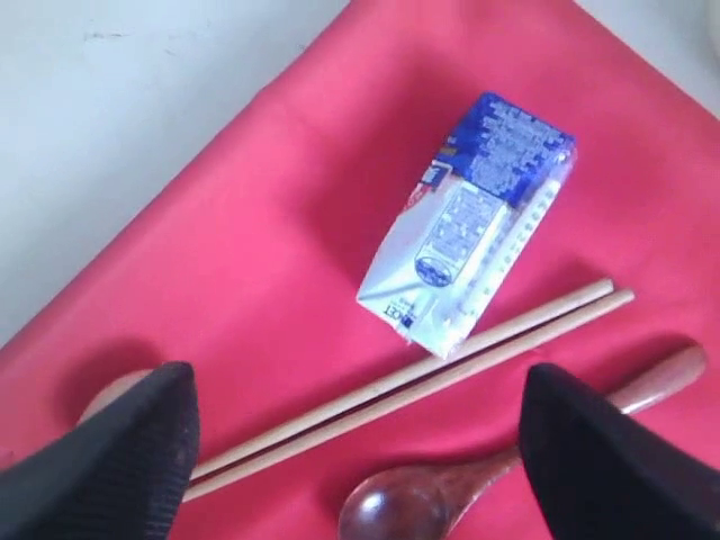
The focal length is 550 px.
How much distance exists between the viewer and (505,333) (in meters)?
0.253

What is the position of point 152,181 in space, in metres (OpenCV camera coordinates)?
(-0.111, -0.036, 0.302)

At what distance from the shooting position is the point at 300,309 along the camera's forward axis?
27.0 cm

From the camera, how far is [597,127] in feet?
0.841

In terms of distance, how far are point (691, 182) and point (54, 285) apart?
1.050 feet

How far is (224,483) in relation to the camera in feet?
0.872

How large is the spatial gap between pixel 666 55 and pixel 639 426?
0.233m

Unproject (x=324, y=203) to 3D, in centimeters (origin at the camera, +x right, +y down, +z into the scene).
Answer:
(-1.6, -2.2, 27.2)

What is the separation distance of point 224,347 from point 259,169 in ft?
0.292

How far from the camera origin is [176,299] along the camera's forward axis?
0.273 meters

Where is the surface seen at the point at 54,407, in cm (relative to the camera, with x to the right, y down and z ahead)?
(-14.8, 7.8, 27.3)

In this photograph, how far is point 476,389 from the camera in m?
0.254

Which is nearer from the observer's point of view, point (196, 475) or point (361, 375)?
point (196, 475)

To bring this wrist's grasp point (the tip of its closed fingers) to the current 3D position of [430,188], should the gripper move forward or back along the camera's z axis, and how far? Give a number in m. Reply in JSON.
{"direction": "forward", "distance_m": 0.112}

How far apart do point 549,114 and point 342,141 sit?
0.098m

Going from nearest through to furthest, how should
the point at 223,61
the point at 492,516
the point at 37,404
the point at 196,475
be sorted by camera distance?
the point at 196,475 → the point at 492,516 → the point at 37,404 → the point at 223,61

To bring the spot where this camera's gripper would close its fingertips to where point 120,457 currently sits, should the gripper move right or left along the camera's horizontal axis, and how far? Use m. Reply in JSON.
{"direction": "left", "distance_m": 0.036}

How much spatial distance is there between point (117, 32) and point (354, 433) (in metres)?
0.255

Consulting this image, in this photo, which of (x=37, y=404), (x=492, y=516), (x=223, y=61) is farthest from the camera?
(x=223, y=61)

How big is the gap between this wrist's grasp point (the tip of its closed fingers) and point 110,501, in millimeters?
58

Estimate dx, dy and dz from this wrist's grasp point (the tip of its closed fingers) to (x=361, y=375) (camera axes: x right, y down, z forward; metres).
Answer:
(0.000, 0.027, 0.143)

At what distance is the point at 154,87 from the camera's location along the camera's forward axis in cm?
30.9

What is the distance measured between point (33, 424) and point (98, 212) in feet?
0.367

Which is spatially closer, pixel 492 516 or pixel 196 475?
pixel 196 475

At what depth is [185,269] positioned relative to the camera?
0.892ft

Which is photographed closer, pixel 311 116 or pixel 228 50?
pixel 311 116

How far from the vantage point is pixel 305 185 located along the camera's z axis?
0.893 feet
